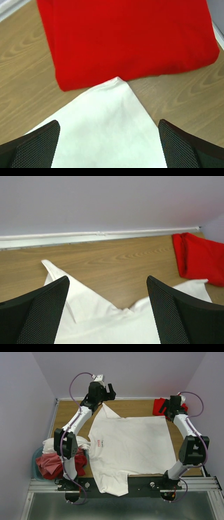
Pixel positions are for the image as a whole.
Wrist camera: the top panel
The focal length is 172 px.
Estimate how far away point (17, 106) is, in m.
0.31
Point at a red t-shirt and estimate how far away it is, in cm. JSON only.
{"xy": [126, 34], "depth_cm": 25.9}
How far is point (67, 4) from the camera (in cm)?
26.7
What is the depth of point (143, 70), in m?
0.26
